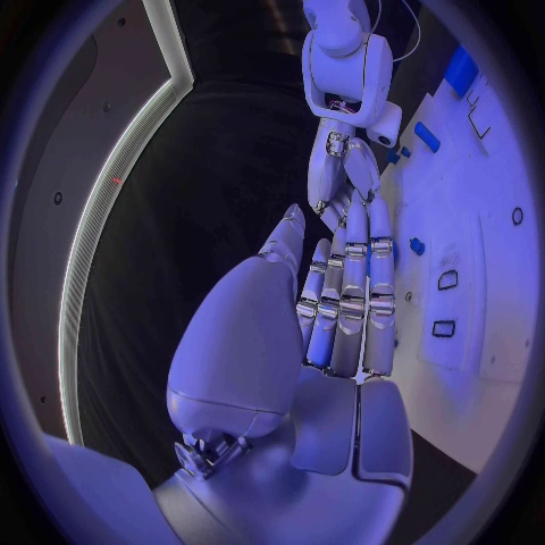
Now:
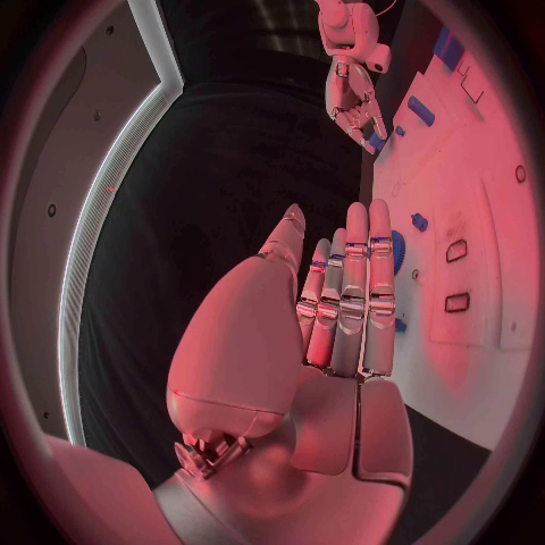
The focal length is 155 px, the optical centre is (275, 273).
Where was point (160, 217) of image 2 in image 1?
[165, 213]
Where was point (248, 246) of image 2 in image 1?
[251, 248]
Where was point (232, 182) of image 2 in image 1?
[237, 182]
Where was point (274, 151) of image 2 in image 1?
[280, 154]
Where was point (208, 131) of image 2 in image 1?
[215, 129]
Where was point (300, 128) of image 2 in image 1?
[306, 133]
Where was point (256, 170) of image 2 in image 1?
[261, 173]
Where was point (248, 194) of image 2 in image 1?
[252, 196]
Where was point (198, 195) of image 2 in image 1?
[203, 194]
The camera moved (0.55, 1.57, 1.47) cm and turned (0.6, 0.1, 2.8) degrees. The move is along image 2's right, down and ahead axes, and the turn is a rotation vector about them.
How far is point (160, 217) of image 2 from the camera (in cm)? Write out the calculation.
In image 1: (165, 213)
Lens distortion: too large to triangulate
Estimated depth ≈ 65.3 cm
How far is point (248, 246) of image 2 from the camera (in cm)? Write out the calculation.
In image 1: (251, 248)
Lens distortion: small
Without the rotation = (251, 248) rotated by (-0.6, -0.1, -2.8) degrees = (250, 251)
Shift in y = 251 - 246 = 5 px, too small to triangulate
Estimated depth ≈ 61.9 cm
